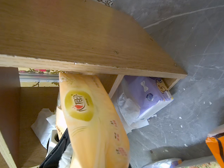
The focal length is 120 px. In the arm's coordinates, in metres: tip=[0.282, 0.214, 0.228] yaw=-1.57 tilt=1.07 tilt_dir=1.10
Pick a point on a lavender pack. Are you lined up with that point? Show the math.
Lavender pack: pixel (148, 94)
Where the gripper would land if it went straight down: (218, 123)
Offset right in the image ≈ -0.087 m
Offset up in the image ≈ 0.047 m
Image right, in the arm's axes = (cos(yaw), sin(yaw)) = (cos(-1.57), sin(-1.57)) = (0.001, -1.000)
Image up, in the arm's axes = (-sin(yaw), cos(yaw)) = (1.000, 0.001)
Move = offset right × image right + offset up × image up = -0.087 × (0.001, -1.000) + 0.047 × (1.000, 0.001) = (0.047, 0.087) m
Target = tip + move = (0.282, 0.214) + (0.047, 0.087) = (0.329, 0.301) m
Distance to move = √(0.047² + 0.087²) = 0.099 m
Lined up (within 0.02 m)? 0.099 ≥ 0.02, so no
